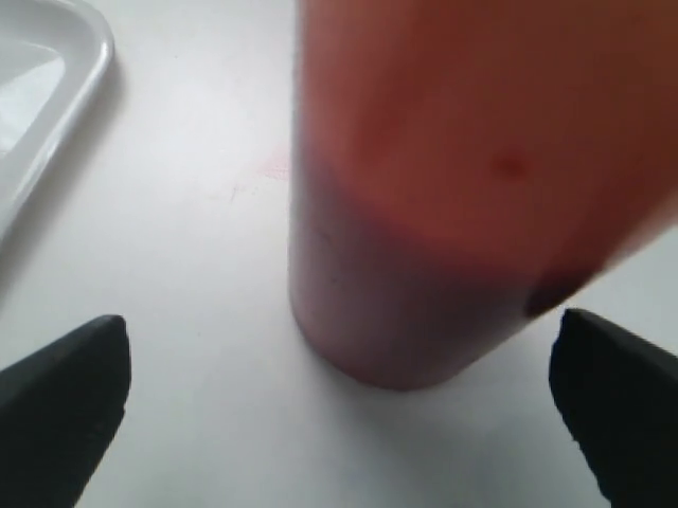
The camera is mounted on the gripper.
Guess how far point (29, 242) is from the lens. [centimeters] 16.7 centimeters from the camera.
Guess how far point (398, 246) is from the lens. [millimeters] It's 83 millimeters away.
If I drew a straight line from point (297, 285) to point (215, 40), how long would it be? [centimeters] About 12.3 centimeters, straight-line.
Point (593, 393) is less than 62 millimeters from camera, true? nope
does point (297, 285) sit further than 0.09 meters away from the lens yep
